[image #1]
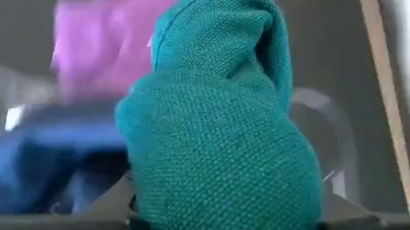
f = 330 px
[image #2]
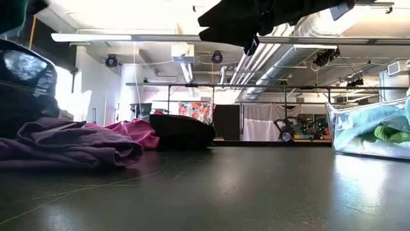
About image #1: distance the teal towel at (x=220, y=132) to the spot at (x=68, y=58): 25.3 centimetres
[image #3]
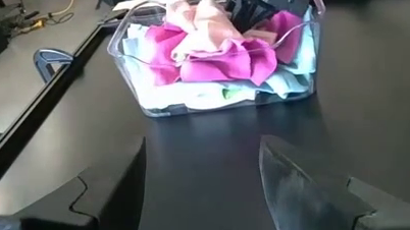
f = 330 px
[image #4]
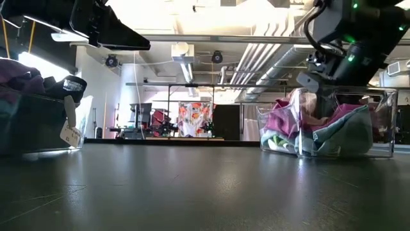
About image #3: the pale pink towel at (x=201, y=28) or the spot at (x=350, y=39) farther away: the spot at (x=350, y=39)
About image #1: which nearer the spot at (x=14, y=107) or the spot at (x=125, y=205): the spot at (x=125, y=205)
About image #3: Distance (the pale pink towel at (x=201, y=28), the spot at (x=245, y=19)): 6.0 centimetres
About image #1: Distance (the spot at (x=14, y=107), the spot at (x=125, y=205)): 27.0 centimetres
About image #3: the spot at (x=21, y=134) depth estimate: 47.7 centimetres
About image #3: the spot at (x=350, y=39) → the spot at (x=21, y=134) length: 50.9 centimetres
